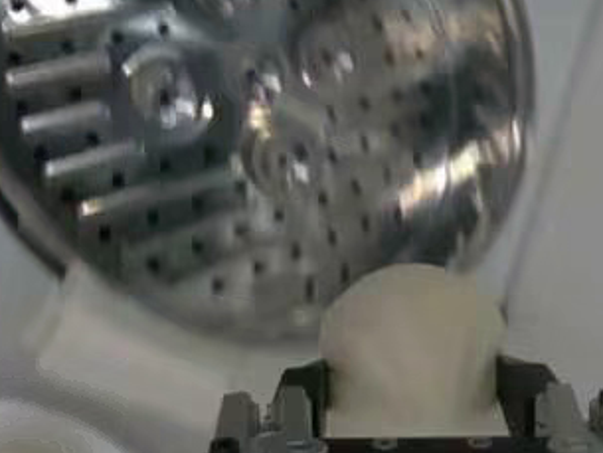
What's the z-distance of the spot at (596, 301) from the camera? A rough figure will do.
About 0.52 m
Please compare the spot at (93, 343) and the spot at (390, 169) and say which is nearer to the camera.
The spot at (93, 343)
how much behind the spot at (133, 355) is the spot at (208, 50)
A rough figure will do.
About 0.08 m
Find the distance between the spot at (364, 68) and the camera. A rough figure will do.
About 0.40 m
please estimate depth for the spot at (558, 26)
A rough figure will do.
About 0.68 m
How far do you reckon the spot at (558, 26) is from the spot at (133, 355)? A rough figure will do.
About 0.59 m
